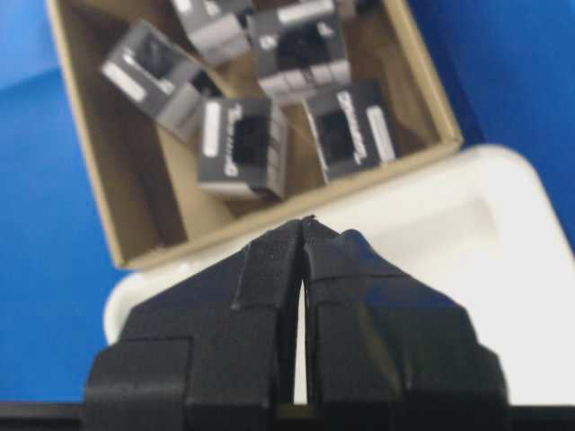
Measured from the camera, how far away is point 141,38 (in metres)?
0.401

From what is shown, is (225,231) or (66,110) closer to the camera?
(225,231)

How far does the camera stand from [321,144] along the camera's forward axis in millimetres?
369

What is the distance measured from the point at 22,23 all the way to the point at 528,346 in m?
0.459

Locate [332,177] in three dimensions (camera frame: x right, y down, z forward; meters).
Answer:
(0.030, -0.029, 0.363)

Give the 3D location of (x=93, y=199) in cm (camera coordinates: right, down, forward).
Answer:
(-14.6, -1.8, 44.9)

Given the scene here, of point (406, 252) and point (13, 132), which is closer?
point (406, 252)

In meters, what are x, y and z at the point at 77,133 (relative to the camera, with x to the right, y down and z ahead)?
(-0.162, -0.071, 0.459)

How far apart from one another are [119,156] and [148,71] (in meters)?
0.066

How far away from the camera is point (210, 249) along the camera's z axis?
15.13 inches

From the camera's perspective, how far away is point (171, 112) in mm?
398

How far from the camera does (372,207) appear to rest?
0.388 metres

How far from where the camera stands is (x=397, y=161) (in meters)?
0.344

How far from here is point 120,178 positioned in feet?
1.329

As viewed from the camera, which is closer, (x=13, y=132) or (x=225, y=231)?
(x=225, y=231)

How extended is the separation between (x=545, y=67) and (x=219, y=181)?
0.779 ft

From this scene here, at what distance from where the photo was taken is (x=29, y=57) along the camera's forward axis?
47.5 centimetres

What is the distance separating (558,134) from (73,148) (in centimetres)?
35.6

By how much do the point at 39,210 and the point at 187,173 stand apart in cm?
12.3

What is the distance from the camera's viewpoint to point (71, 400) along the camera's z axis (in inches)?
16.87

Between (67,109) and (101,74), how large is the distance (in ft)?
0.160
